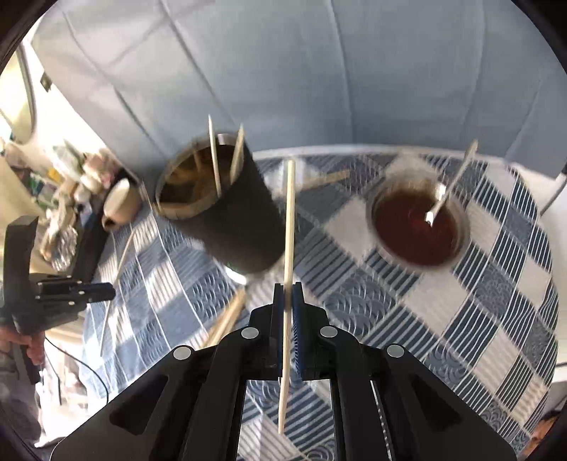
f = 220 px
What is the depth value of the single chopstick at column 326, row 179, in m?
0.343 meters
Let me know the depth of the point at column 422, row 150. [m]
0.313 meters
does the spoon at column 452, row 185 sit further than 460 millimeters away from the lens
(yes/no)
No
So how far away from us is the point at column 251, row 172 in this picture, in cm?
18.3 centimeters
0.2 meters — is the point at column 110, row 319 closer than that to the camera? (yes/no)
No
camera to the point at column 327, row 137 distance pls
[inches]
13.5 inches
